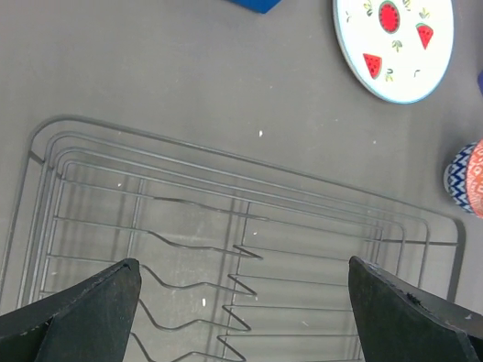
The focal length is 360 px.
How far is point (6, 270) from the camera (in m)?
0.286
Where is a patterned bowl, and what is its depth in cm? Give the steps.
Pixel: (478, 181)
Edges: (478, 141), (478, 216)
Size in pixels = 216 - 141 = 75 px
Physical size: about 10.2 cm
Distance from the camera = focal length * physical size / size in pixels = 360 * 10.2 / 75 = 49.0 cm
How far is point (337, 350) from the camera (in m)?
0.456
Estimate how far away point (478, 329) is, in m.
0.075
